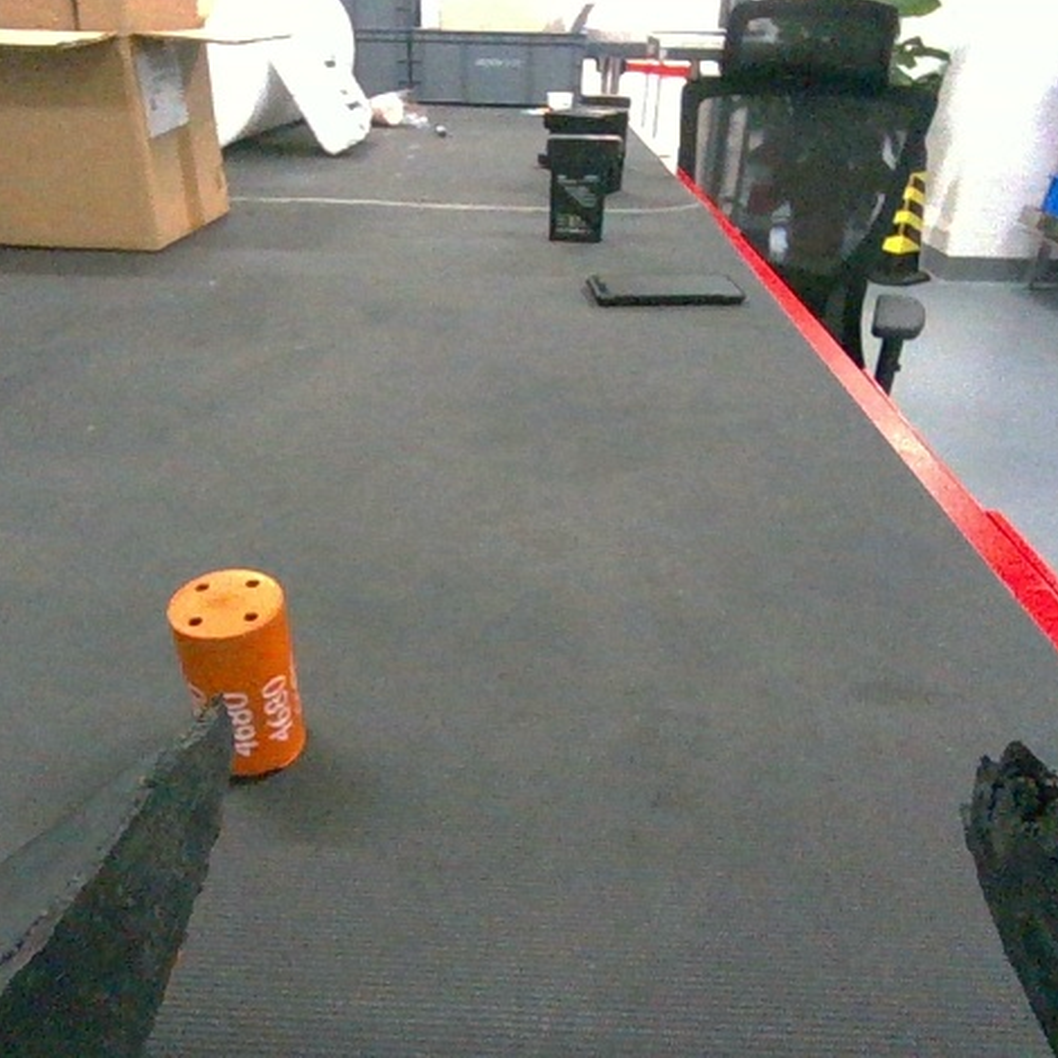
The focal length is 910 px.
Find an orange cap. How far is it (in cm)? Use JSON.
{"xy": [239, 671], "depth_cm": 34.9}
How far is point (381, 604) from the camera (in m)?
0.493
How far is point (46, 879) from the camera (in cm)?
7.4
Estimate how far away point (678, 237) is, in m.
1.264
